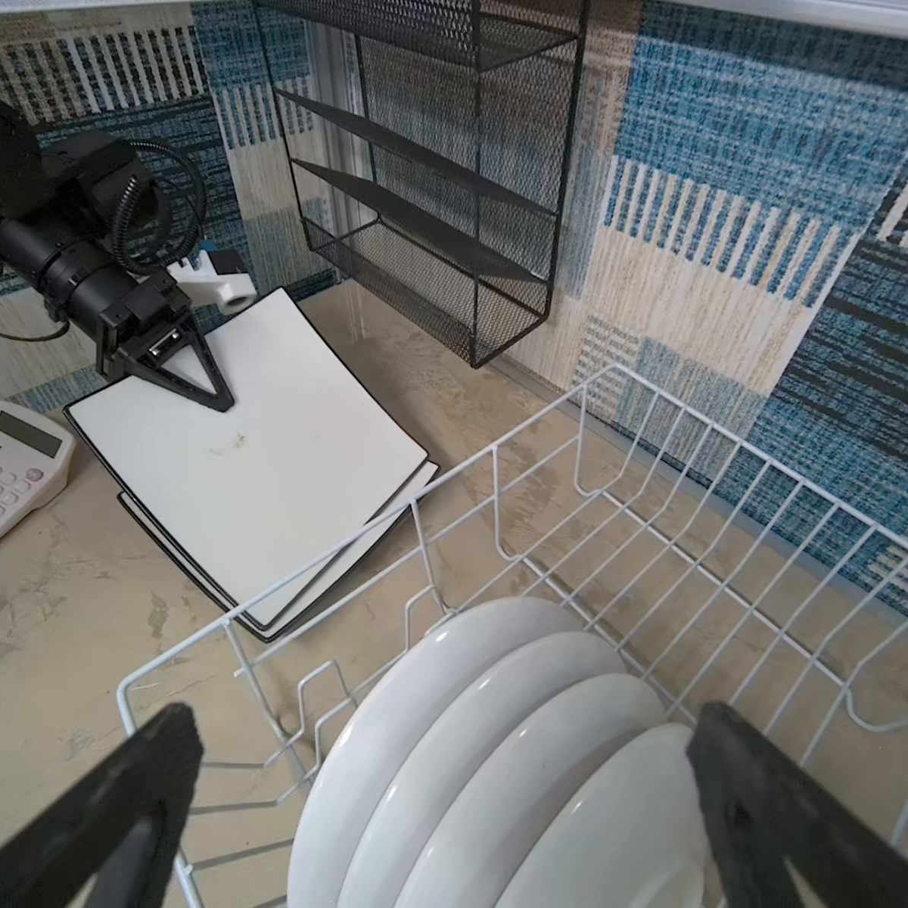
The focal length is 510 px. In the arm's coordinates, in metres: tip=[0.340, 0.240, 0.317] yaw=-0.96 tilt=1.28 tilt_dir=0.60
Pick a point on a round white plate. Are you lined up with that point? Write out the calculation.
Round white plate: at (568, 657)
Going straight down, the gripper lands at: (430, 881)
Offset right in the image ~ 0.063 m
Offset up in the image ~ 0.077 m
Image right, in the arm's axes = (cos(yaw), sin(yaw)) = (cos(-0.96), sin(-0.96)) = (0.574, -0.819)
Image up, in the arm's axes = (-sin(yaw), cos(yaw)) = (0.819, 0.574)
Move = offset right * image right + offset up * image up = 0.063 * (0.574, -0.819) + 0.077 * (0.819, 0.574) = (0.099, -0.007) m
Goal = tip + move = (0.340, 0.240) + (0.099, -0.007) = (0.439, 0.233) m
Distance to move = sqrt(0.099**2 + (-0.007)**2) = 0.099 m
Lined up (within 0.02 m)? 0.099 >= 0.02, so no
